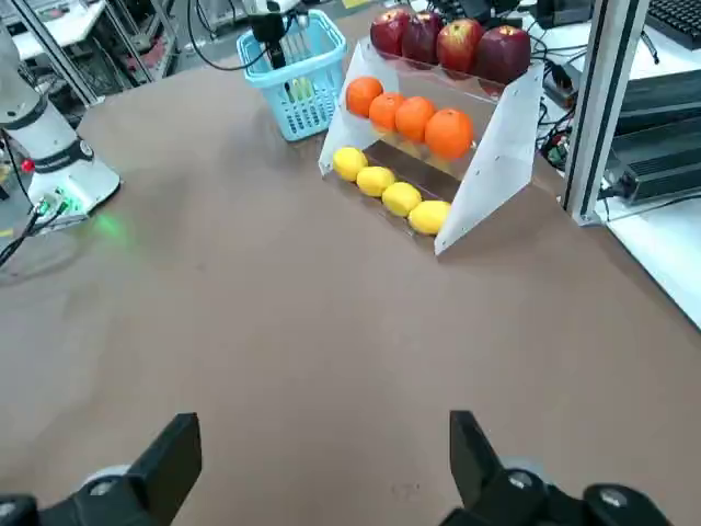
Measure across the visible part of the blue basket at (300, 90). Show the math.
Actual span ≈ 21.9 cm
Edge pixels: (273, 112), (345, 40)
Span in the image = √((345 - 273)² + (112 - 40)²) = 102 px
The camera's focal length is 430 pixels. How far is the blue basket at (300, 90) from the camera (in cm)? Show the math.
Depth = focal length · actual span / span in the image = 430 · 21.9 / 102 = 92.3 cm
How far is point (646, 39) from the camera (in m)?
0.98
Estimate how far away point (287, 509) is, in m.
0.48
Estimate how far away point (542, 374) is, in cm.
52.3
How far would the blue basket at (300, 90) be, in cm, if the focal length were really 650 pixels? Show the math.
Depth = focal length · actual span / span in the image = 650 · 21.9 / 102 = 139.6 cm
